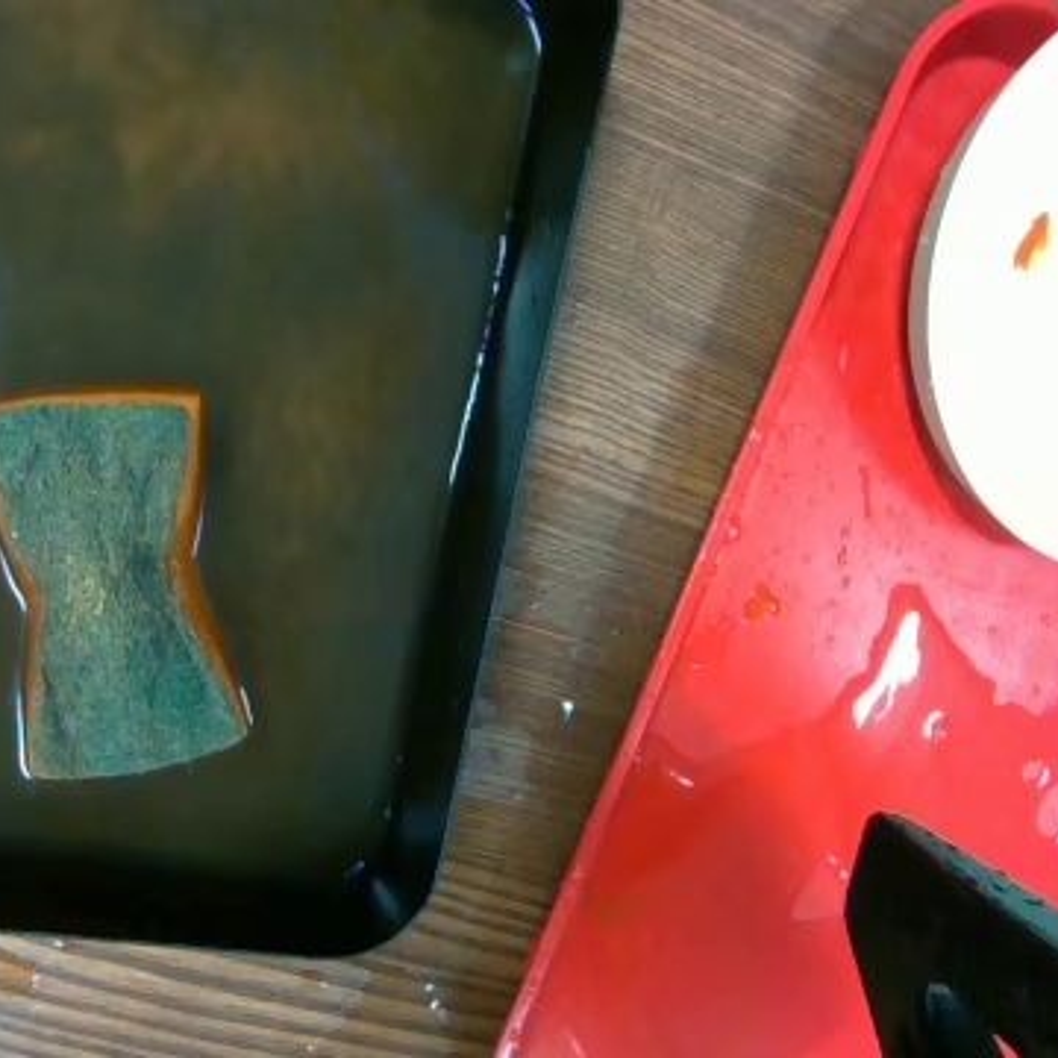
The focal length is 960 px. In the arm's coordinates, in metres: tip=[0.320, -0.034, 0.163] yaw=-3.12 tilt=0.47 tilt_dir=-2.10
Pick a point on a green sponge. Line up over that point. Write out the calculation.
Green sponge: at (89, 456)
Going straight down, the gripper lands at: (249, 617)
Gap right in the image ≈ -0.039 m
Gap up in the image ≈ 0.043 m
Image right, in the arm's axes = (cos(yaw), sin(yaw)) = (cos(-3.12), sin(-3.12)) = (-1.000, -0.022)
Image up, in the arm's axes = (-sin(yaw), cos(yaw)) = (0.022, -1.000)
Move = gap right × image right + gap up × image up = -0.039 × (-1.000, -0.022) + 0.043 × (0.022, -1.000) = (0.040, -0.042) m
Goal = tip + move = (0.320, -0.034) + (0.040, -0.042) = (0.360, -0.076) m
Distance to move = √(0.040² + (-0.042)²) = 0.058 m
Already lined up (within 0.02 m)? 0.058 ≥ 0.02, so no
